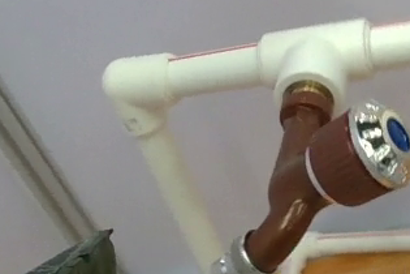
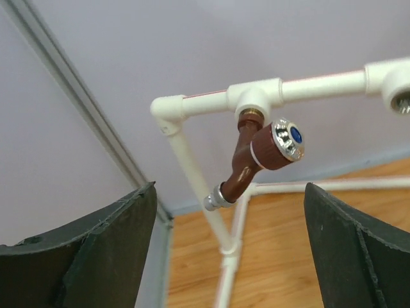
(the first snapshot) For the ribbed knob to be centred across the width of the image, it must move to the left.
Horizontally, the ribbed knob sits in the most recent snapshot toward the right.
